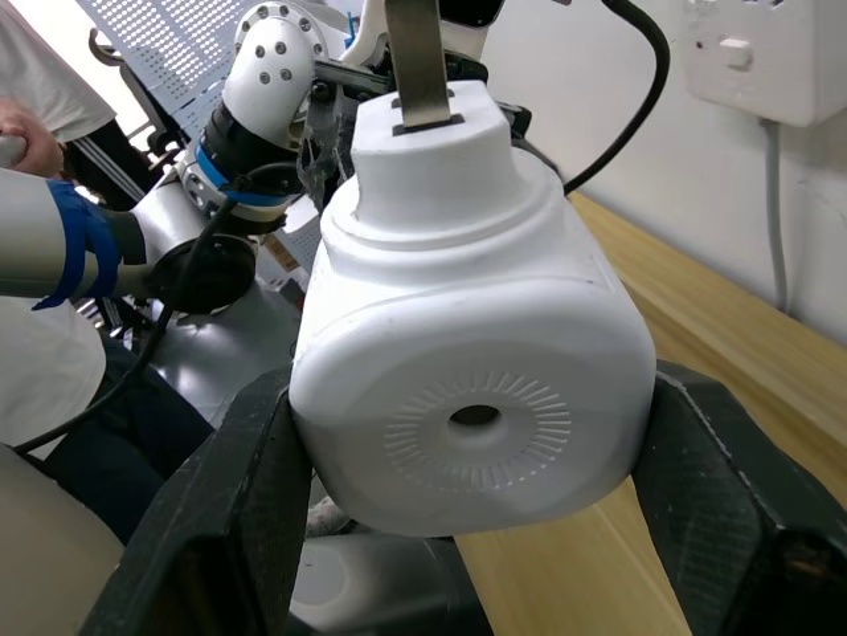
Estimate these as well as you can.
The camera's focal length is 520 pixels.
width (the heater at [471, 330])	0.054 meters
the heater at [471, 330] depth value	0.069 meters
